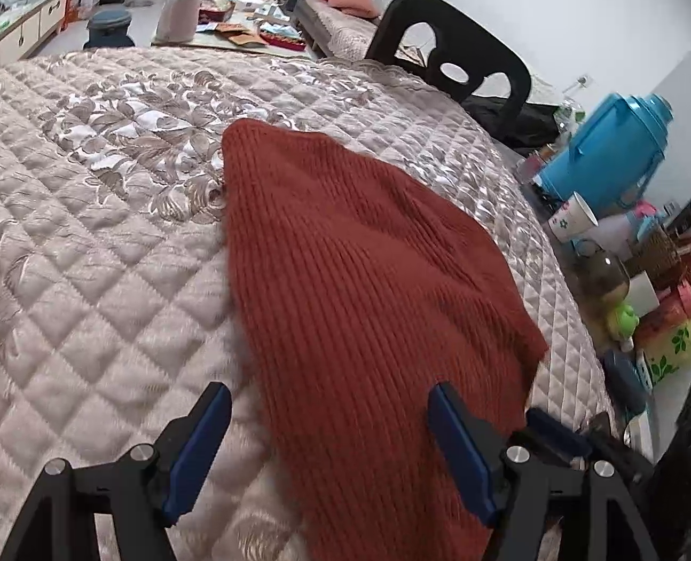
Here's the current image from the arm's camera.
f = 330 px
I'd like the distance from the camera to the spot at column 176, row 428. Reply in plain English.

Looks like 8.1 centimetres.

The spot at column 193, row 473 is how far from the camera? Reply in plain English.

Around 7.2 centimetres.

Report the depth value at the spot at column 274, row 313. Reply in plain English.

Around 13.5 centimetres.

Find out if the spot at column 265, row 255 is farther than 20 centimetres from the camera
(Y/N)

N

